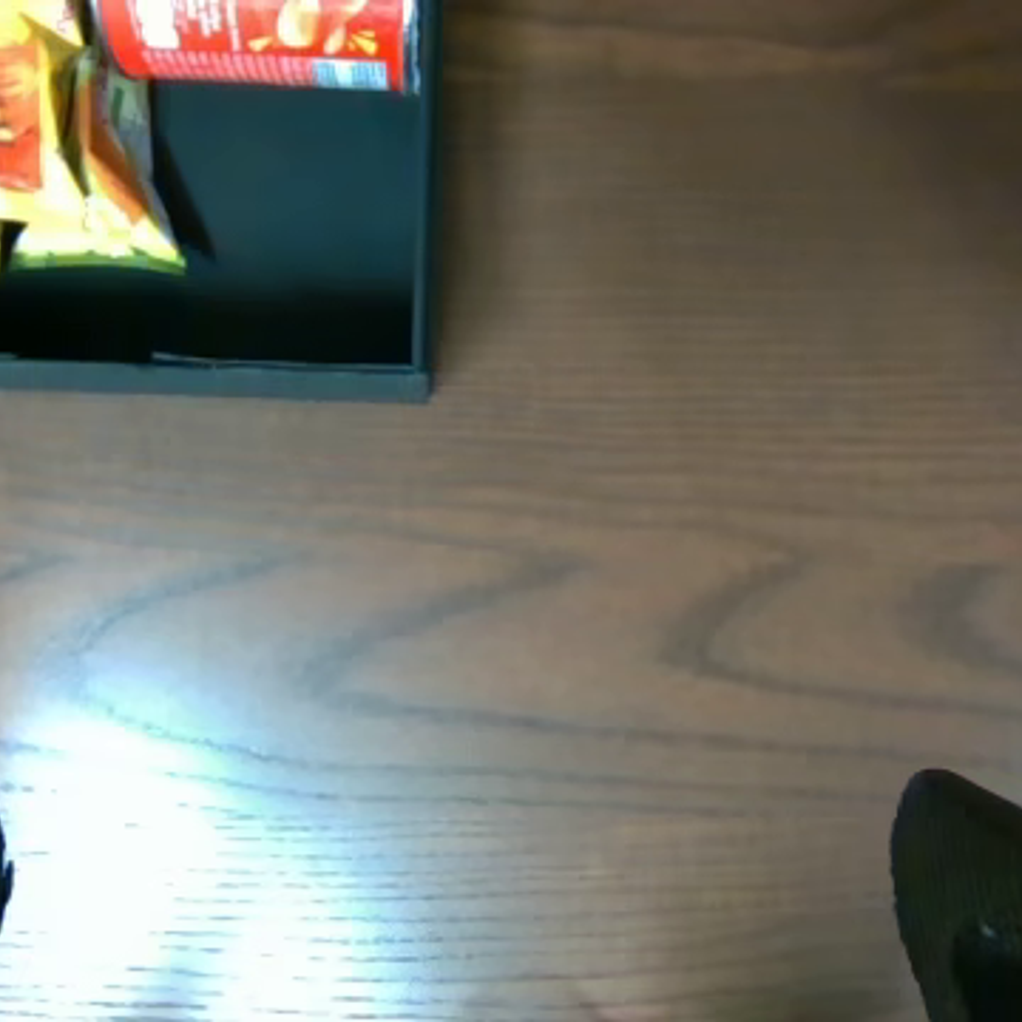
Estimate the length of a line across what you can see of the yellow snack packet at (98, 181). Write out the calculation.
Real span ≈ 7.0 cm
Edges: (97, 264), (101, 54)
Apparent span = √((101 - 97)² + (264 - 54)²) = 210 px
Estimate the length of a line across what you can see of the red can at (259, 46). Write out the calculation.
Real span ≈ 9.8 cm
Edges: (109, 46), (415, 46)
Apparent span = 415 - 109 = 306 px
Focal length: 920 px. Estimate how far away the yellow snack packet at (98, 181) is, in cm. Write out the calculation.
Distance from the camera = focal length · real span / apparent span = 920 · 7.0 / 210 = 30.7 cm
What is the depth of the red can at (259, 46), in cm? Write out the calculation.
Distance from the camera = focal length · real span / apparent span = 920 · 9.8 / 306 = 29.5 cm
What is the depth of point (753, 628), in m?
0.346
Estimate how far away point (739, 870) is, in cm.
34.8
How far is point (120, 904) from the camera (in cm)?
34.7
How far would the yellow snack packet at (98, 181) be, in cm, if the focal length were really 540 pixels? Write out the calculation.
Distance from the camera = focal length · real span / apparent span = 540 · 7.0 / 210 = 18.0 cm
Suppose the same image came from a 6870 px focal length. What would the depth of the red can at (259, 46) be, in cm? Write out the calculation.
Distance from the camera = focal length · real span / apparent span = 6870 · 9.8 / 306 = 220.0 cm
